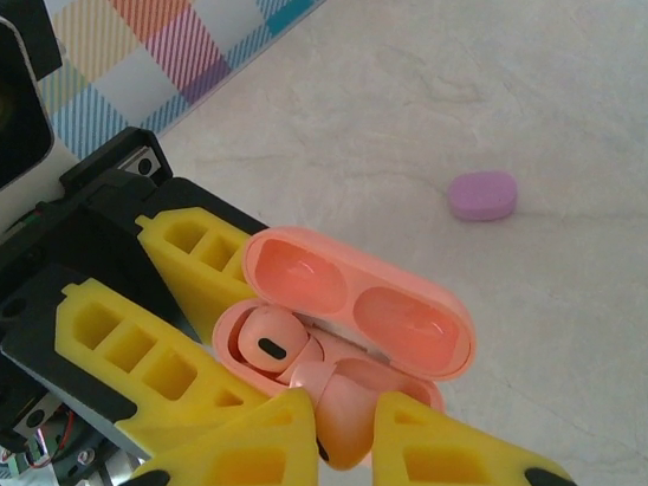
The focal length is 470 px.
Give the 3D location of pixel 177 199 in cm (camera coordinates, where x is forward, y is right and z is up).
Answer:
(14.2, -4.4, 1.3)

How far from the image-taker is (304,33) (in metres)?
0.65

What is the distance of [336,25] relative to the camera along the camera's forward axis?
63.6 centimetres

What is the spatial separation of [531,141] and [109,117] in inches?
22.03

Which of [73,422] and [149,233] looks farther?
[73,422]

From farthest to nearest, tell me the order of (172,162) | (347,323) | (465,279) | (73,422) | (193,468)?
1. (172,162)
2. (73,422)
3. (465,279)
4. (347,323)
5. (193,468)

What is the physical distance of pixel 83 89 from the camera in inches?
24.57

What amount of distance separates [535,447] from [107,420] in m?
0.30

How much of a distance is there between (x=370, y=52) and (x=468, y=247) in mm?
308

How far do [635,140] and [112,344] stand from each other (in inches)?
17.88

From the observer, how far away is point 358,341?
0.366ft

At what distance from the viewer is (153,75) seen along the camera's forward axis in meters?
0.67

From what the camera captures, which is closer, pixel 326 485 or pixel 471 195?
pixel 326 485

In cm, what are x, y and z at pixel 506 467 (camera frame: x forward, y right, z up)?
(6.2, 2.5, -3.1)

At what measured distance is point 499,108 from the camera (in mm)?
472

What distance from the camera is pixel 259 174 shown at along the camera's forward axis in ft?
1.78

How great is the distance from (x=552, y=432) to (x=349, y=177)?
0.979ft

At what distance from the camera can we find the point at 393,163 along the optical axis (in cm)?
48.2

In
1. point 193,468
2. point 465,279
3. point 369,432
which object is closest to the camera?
point 193,468

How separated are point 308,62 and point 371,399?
0.59 m

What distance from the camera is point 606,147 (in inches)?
16.15

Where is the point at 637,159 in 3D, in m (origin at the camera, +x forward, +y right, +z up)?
(0.394, 0.274, 0.073)
